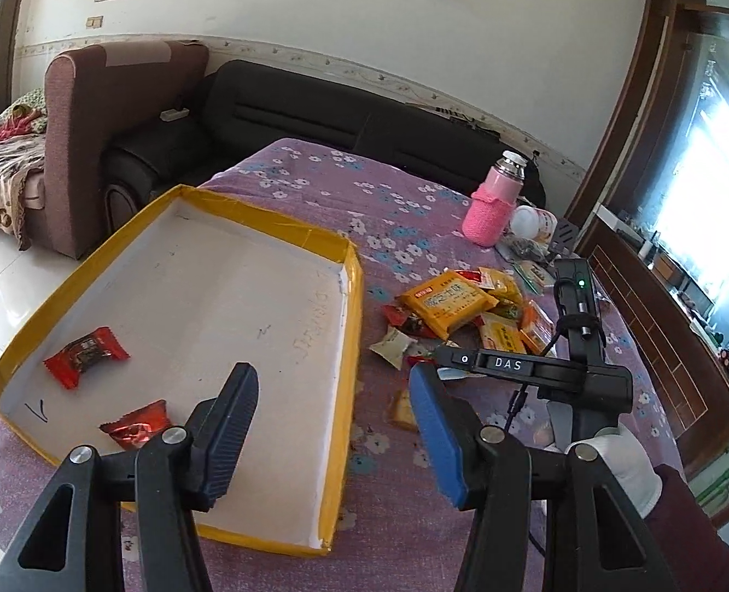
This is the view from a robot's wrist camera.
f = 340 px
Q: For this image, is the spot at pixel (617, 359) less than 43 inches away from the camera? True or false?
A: true
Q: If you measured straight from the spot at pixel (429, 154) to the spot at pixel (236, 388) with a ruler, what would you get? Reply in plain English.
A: Best guess: 63.5 inches.
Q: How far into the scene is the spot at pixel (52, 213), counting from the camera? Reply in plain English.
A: That's 35.9 inches.
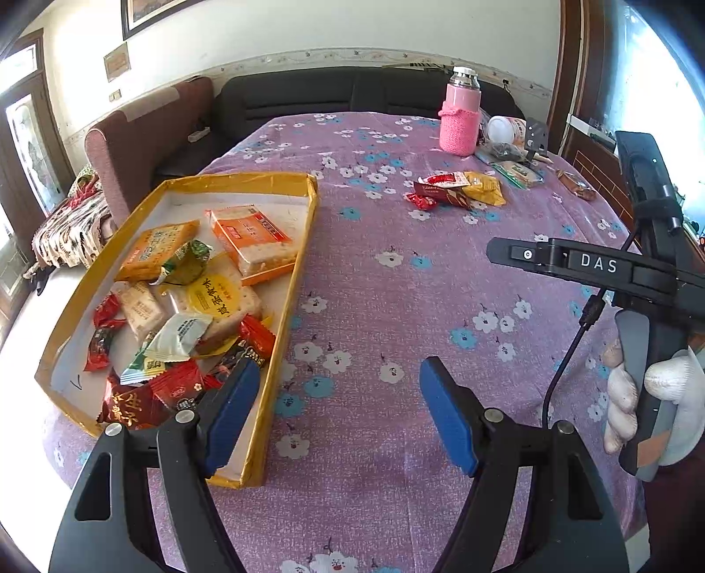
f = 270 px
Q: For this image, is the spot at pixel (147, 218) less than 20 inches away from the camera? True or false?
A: true
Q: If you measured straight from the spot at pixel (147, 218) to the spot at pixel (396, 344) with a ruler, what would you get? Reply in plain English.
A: Best guess: 13.2 inches.
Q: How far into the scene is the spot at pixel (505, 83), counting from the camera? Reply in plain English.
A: That's 40.9 inches.
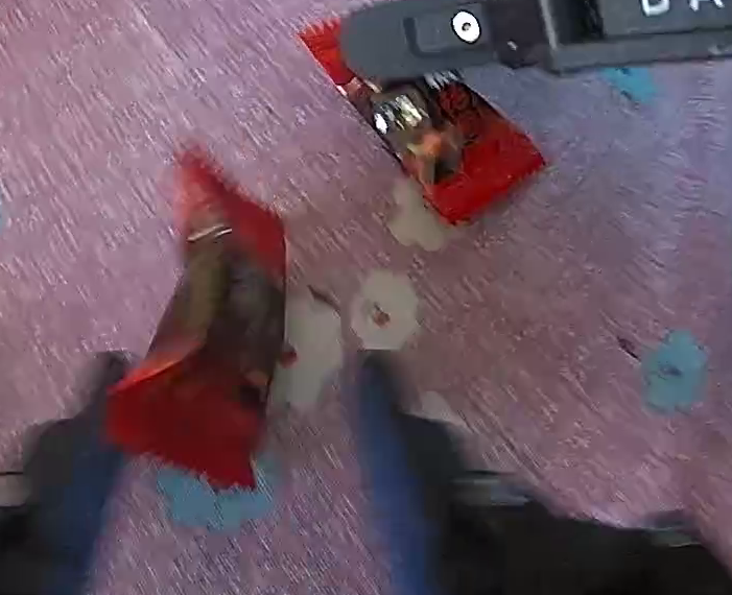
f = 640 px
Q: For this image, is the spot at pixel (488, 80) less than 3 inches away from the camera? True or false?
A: false
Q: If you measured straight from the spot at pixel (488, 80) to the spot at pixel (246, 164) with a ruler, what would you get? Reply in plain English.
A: Best guess: 2.9 inches.
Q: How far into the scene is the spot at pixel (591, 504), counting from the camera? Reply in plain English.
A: That's 5.1 inches.
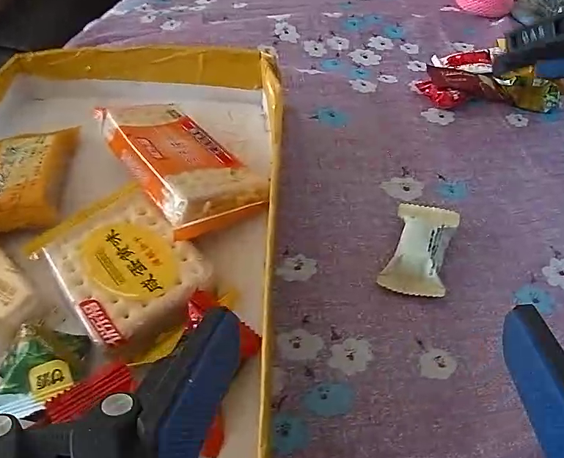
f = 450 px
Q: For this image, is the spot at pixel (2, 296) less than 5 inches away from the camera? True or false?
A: false
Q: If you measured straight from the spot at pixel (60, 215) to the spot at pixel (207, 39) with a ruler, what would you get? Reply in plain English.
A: Best guess: 9.2 inches.
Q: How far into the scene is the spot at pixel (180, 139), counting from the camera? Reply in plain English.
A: That's 10.5 inches.
